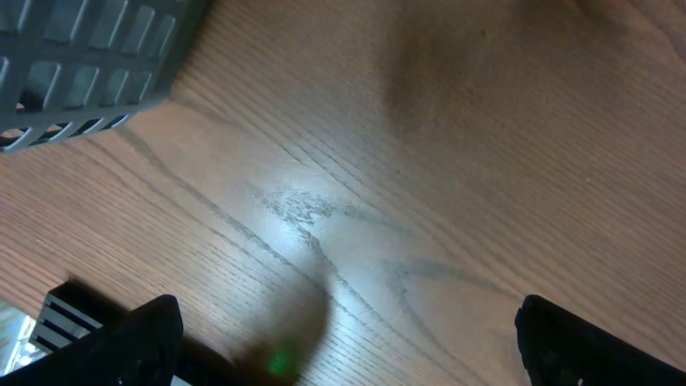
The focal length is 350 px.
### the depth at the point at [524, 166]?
24.4 centimeters from the camera.

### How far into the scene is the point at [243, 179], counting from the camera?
It's 26.6 centimeters away.

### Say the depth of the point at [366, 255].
I'd say 27.0 centimeters.

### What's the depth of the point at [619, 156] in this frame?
The depth is 23.6 centimeters.

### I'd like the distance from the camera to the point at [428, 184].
Depth: 25.3 centimeters.

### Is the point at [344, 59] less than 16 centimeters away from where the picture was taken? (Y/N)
N

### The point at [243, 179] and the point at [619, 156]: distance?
Somewhere around 26.7 centimeters.

